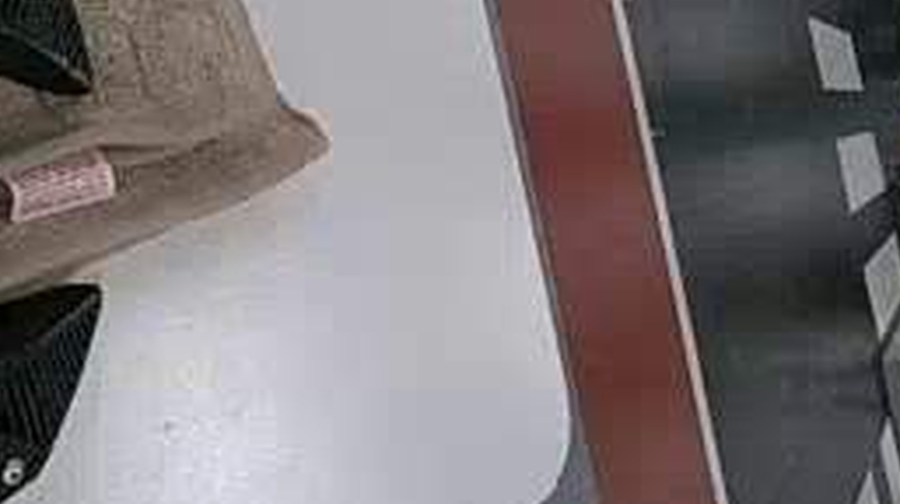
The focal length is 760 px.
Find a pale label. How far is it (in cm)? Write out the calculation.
Pixel: (64, 187)
Opposite edges: (13, 199), (114, 171)
Apparent size = √((114 - 13)² + (199 - 171)²) = 105 px
True size ≈ 2.7 cm
Distance = focal length · true size / apparent size = 760 · 2.7 / 105 = 19.5 cm
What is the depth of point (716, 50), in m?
3.72
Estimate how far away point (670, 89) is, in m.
3.12
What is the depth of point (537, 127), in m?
2.24
